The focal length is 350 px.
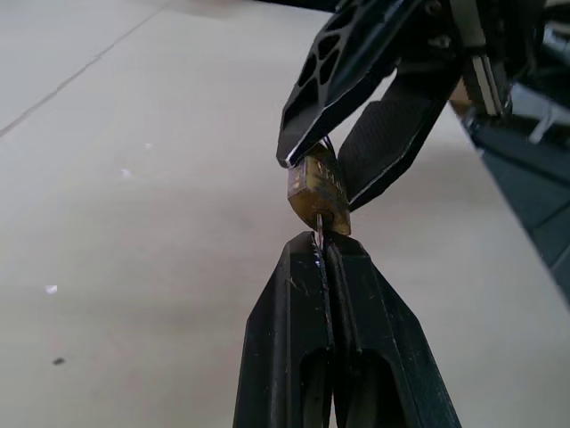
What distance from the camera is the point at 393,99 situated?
0.134 m

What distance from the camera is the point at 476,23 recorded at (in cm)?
11.3

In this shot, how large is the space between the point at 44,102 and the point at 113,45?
14.8 centimetres

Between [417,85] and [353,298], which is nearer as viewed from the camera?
[353,298]

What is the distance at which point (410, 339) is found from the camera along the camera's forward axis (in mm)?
62

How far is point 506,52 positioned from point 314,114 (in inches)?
3.21

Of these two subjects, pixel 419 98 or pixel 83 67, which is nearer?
pixel 419 98

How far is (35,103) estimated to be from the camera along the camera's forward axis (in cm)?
29.2

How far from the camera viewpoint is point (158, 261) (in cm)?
19.0

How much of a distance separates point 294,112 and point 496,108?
0.262ft

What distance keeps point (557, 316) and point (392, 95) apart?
160mm

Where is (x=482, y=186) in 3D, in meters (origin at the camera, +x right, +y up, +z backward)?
(0.157, 0.022, -0.277)

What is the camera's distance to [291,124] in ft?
0.366

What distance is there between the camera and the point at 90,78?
335mm

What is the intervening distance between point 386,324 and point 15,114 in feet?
1.093

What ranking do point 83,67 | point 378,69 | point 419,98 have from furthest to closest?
point 83,67, point 419,98, point 378,69

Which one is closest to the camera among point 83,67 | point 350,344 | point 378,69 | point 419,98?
point 350,344

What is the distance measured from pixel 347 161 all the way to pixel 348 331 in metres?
0.083

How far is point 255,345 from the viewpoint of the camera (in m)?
0.062

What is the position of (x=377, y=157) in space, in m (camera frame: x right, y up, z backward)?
(0.032, 0.020, -0.122)

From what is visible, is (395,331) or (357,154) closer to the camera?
(395,331)

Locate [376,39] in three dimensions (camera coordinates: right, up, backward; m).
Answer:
(0.026, 0.049, -0.098)

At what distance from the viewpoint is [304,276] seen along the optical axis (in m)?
0.072
